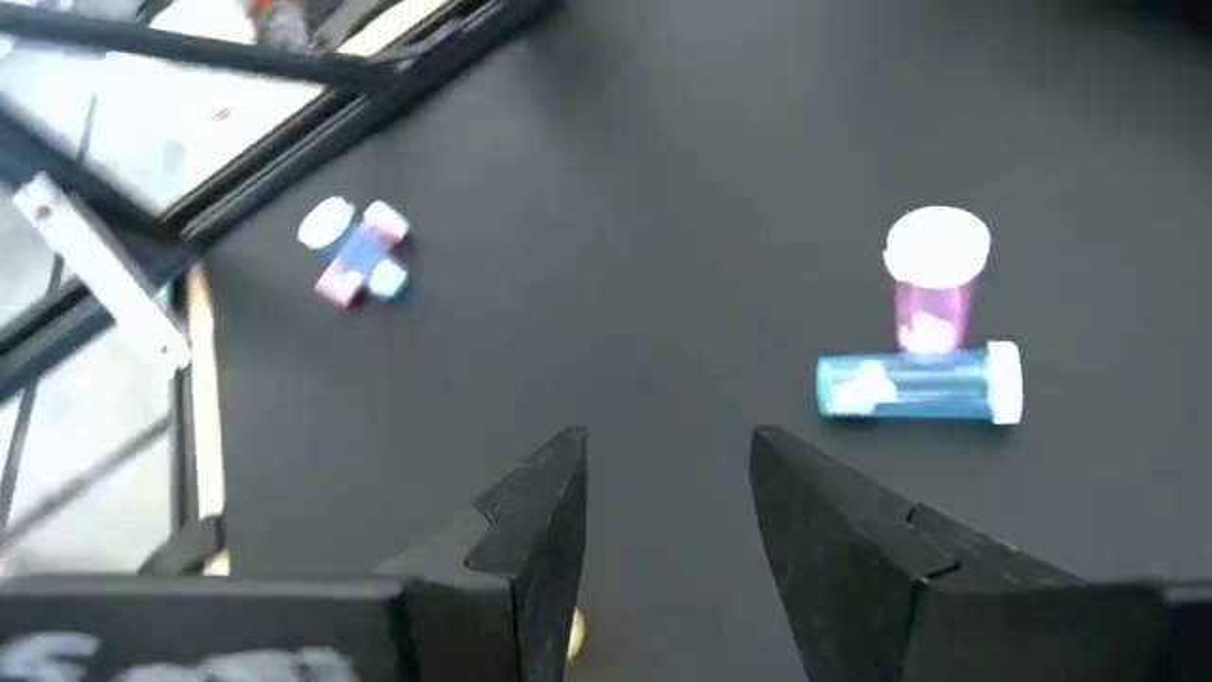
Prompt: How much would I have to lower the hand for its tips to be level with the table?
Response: The fingertips are 5.0 inches off the table.

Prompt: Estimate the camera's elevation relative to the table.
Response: The lens's height over the table is 8.9 inches.

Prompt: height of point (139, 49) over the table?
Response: Point (139, 49) is 5.0 inches above the table.

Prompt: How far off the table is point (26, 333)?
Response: Relative to the table, the height of point (26, 333) is 0.8 inches.

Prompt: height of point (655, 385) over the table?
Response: Relative to the table, the height of point (655, 385) is 0.0 inches.

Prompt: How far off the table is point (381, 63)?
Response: Measured up from the table, point (381, 63) is at 1.3 inches.

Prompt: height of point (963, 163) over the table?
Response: Measured up from the table, point (963, 163) is at 0.0 inches.

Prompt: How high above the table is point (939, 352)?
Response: Relative to the table, the height of point (939, 352) is 0.6 inches.

